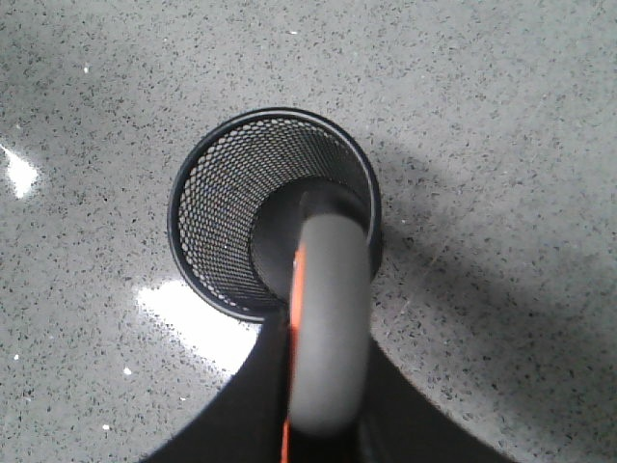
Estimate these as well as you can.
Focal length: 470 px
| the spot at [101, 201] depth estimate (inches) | 12.4 |
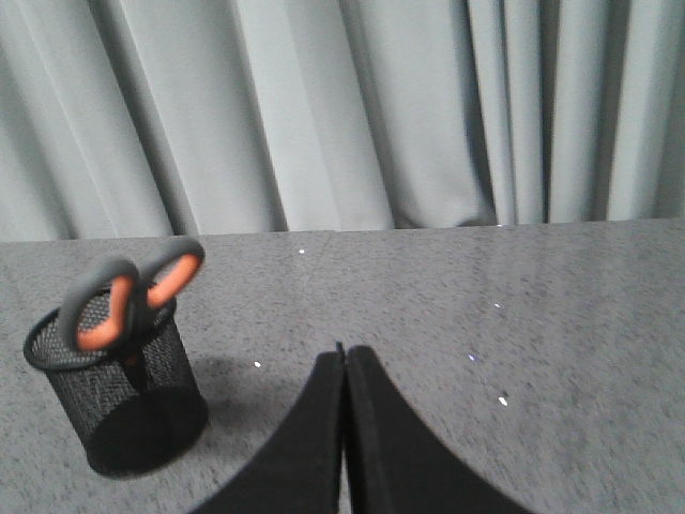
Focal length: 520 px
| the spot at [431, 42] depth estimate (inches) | 20.9 |
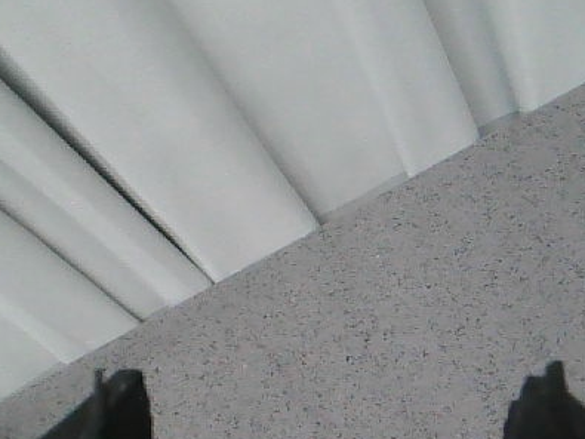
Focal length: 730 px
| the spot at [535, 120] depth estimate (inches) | 23.8 |
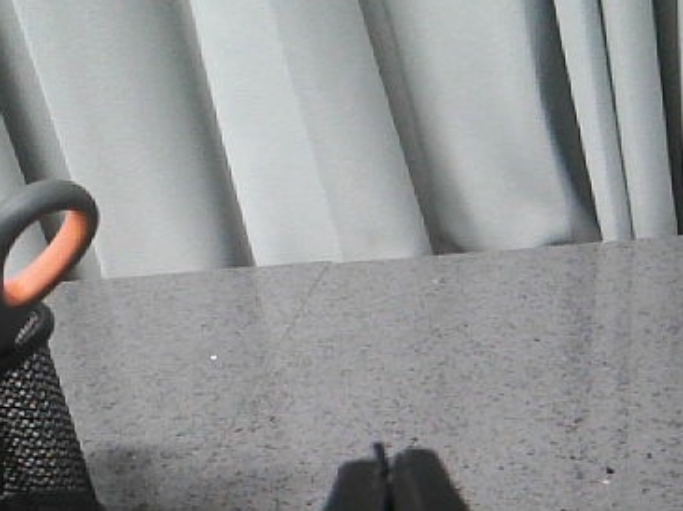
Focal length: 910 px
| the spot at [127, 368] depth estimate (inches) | 21.0 |
